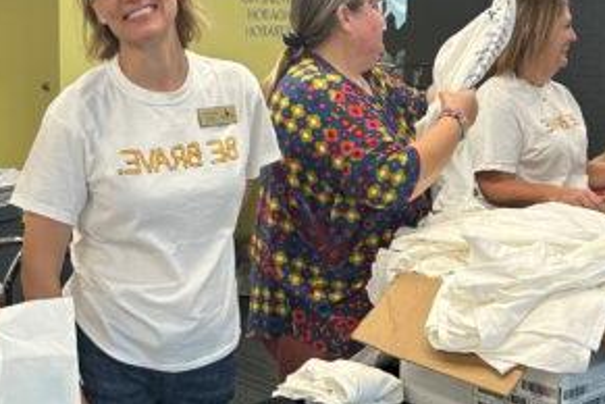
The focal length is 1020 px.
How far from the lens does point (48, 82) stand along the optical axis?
18.0ft

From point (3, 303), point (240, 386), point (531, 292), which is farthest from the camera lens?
point (240, 386)

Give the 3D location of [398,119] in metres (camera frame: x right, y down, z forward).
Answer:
(0.19, -0.17, 2.13)

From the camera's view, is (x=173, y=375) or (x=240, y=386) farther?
(x=240, y=386)

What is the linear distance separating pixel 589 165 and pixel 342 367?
1.42 meters

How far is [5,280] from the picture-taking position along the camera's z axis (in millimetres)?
2455

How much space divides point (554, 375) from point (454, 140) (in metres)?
0.52

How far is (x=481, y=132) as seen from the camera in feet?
8.55

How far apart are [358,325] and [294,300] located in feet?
0.83

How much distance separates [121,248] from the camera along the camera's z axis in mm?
1611

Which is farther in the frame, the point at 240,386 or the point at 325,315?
the point at 240,386

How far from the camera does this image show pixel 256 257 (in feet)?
6.89

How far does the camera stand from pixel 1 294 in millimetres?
2363

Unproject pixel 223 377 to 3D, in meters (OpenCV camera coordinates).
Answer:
(-0.14, 0.30, 1.74)

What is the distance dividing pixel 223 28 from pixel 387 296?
482 cm

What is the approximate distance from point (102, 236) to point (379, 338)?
0.48 meters

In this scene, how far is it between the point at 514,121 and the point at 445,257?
0.99 metres

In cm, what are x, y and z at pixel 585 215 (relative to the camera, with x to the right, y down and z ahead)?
(46, 2, 173)

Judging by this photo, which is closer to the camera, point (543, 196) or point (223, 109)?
point (223, 109)

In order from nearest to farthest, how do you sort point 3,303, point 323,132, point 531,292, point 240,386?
point 531,292 → point 323,132 → point 3,303 → point 240,386

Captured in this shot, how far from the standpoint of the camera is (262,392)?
398 centimetres

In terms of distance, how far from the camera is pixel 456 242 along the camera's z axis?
1.75 meters

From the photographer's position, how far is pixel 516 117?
8.66 feet
